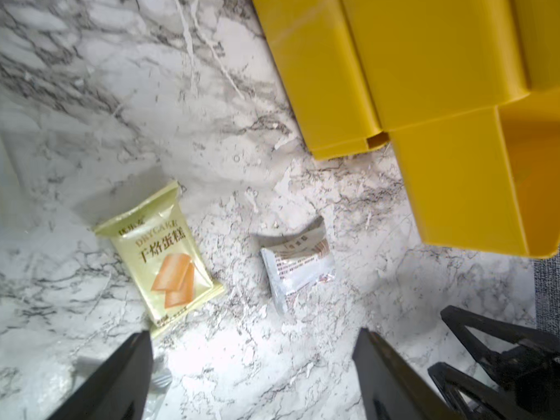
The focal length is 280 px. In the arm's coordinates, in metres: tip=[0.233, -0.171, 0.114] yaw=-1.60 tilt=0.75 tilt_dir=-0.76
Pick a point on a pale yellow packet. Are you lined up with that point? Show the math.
Pale yellow packet: at (165, 267)
Where the gripper would land if lowered straight down: (173, 283)
Gap right in the picture ≈ -0.004 m
Gap up in the picture ≈ 0.010 m
Picture right, in the arm's axes = (cos(yaw), sin(yaw)) = (cos(-1.60), sin(-1.60)) = (-0.029, -1.000)
Picture up, in the arm's axes = (-sin(yaw), cos(yaw)) = (1.000, -0.029)
Move = gap right × picture right + gap up × picture up = -0.004 × (-0.029, -1.000) + 0.010 × (1.000, -0.029) = (0.010, 0.004) m
Goal = tip + move = (0.233, -0.171) + (0.010, 0.004) = (0.243, -0.167) m
Length of the move = √(0.010² + 0.004²) = 0.011 m
Lined up (within 0.02 m)? 0.011 < 0.02, so yes
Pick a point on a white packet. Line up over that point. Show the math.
White packet: at (297, 267)
Where the gripper would land if lowered straight down: (173, 283)
Gap right in the picture ≈ 0.092 m
Gap up in the picture ≈ 0.002 m
Picture right, in the arm's axes = (cos(yaw), sin(yaw)) = (cos(-1.60), sin(-1.60)) = (-0.029, -1.000)
Picture up, in the arm's axes = (-sin(yaw), cos(yaw)) = (1.000, -0.029)
Move = gap right × picture right + gap up × picture up = 0.092 × (-0.029, -1.000) + 0.002 × (1.000, -0.029) = (-0.001, -0.092) m
Goal = tip + move = (0.233, -0.171) + (-0.001, -0.092) = (0.232, -0.263) m
Length of the move = √((-0.001)² + (-0.092)²) = 0.092 m
Lined up to begin with (within 0.02 m)? 0.092 ≥ 0.02, so no
